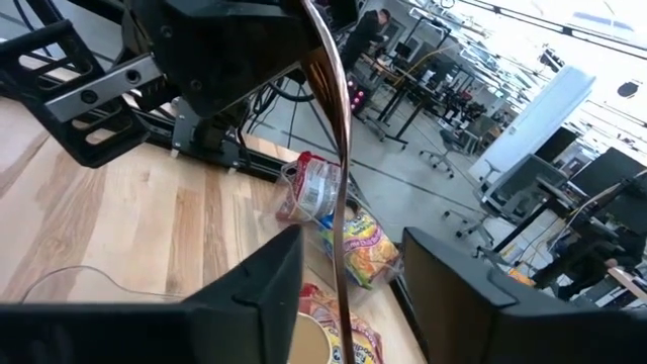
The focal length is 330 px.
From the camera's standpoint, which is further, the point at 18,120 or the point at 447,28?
the point at 447,28

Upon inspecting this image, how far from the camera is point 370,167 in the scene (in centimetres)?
393.7

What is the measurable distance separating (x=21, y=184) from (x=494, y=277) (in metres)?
0.504

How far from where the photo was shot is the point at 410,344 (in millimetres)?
537

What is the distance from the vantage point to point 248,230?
540 millimetres

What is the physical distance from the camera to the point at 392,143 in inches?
208.48

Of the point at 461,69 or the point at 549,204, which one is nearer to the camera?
the point at 549,204

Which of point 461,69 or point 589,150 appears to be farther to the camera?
point 461,69

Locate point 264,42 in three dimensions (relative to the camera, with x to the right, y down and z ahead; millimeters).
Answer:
(-23, -55, 129)

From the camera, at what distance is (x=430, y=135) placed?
545.8cm

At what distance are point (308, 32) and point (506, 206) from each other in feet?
12.533

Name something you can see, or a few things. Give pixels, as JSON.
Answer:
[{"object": "handle", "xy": [345, 153]}]

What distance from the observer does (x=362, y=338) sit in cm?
42.3

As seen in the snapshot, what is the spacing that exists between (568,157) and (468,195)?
4.521ft

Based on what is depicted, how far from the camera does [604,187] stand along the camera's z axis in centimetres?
270.5

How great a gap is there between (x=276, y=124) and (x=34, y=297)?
3.193 meters

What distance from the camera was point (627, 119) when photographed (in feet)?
13.639

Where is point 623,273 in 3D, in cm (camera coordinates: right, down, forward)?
(211.5, 63.4, 229.9)
